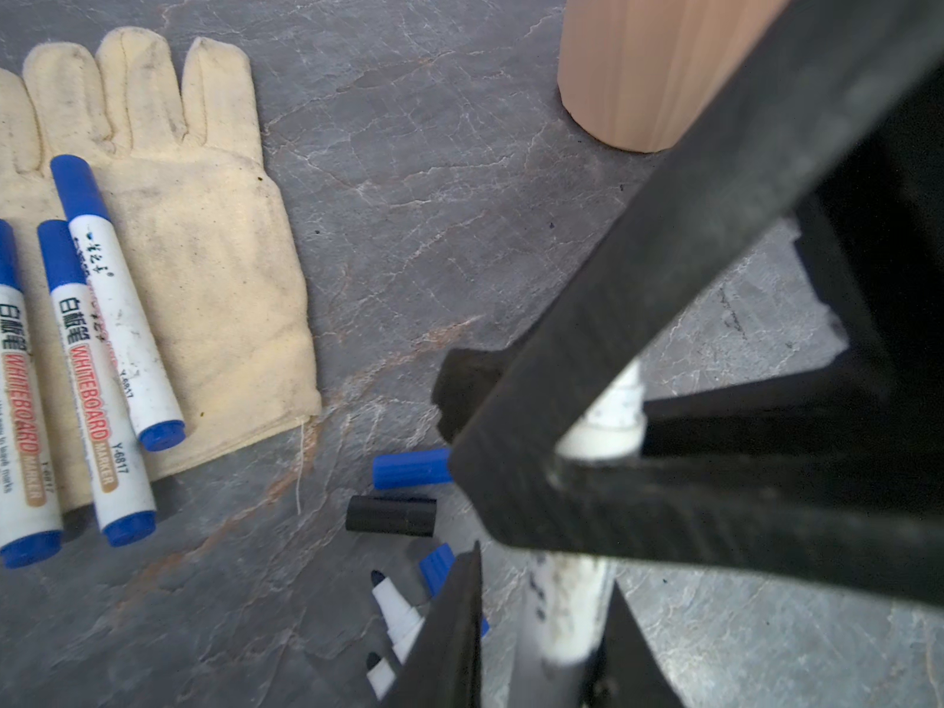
Prompt: If a left-to-right scan line sweeps across the photo, does it pass the gripper before or after the blue cap near (412, 468)?
Response: After.

Prompt: If the blue cap near (412, 468) tows the beige glove near (171, 151) behind it, which way is the pair heading in the image, right or left?
Response: Right.

Prompt: Say the beige glove near (171, 151) is blown leftward. Does it drift toward the middle or the edge of the image?
Response: The edge.

